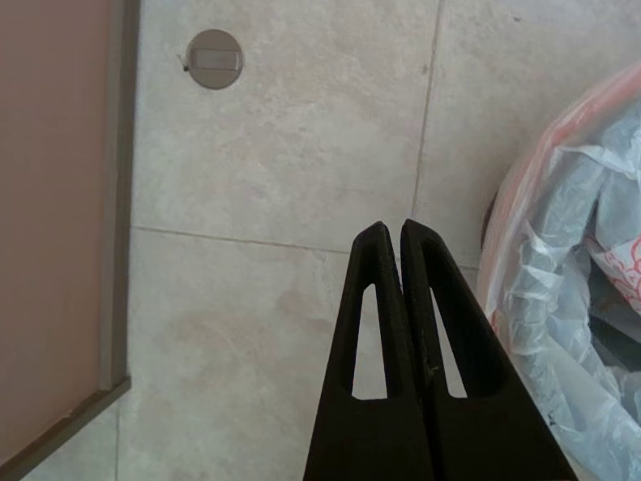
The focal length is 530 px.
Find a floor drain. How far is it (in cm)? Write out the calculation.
Pixel: (215, 57)
Endpoints: (194, 36), (234, 83)
Apparent span = √((234 − 194)² + (83 − 36)²) = 62 px
True span ≈ 6.2 cm
Depth = focal length × true span ÷ apparent span = 530 × 6.2 ÷ 62 = 53.0 cm
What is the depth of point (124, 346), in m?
0.594
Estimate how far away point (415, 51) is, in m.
0.537
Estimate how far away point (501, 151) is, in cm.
54.5
